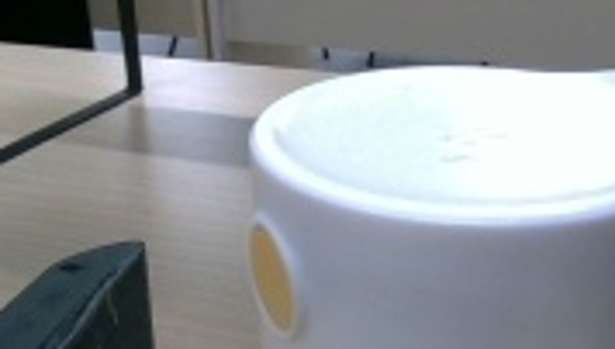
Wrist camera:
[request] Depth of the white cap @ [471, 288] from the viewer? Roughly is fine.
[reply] Seen from the camera, the white cap @ [471, 288] lies at a depth of 8 cm.
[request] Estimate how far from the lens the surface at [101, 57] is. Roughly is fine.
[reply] The camera's distance to the surface at [101, 57] comes out to 60 cm.
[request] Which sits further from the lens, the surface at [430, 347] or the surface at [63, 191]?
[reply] For the surface at [63, 191] versus the surface at [430, 347], the deeper object is the surface at [63, 191].
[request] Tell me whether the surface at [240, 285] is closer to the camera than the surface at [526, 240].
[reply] no
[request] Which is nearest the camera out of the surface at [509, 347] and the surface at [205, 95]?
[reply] Between the surface at [509, 347] and the surface at [205, 95], the one closer to the camera is the surface at [509, 347].
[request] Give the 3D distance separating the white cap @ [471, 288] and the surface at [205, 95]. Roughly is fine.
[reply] The segment joining the white cap @ [471, 288] and the surface at [205, 95] has a length of 45 cm.
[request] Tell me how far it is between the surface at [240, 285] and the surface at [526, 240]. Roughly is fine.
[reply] The vector from the surface at [240, 285] to the surface at [526, 240] has a length of 23 cm.
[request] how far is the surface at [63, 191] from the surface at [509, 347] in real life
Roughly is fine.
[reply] The distance separating the surface at [509, 347] and the surface at [63, 191] is roughly 33 cm.
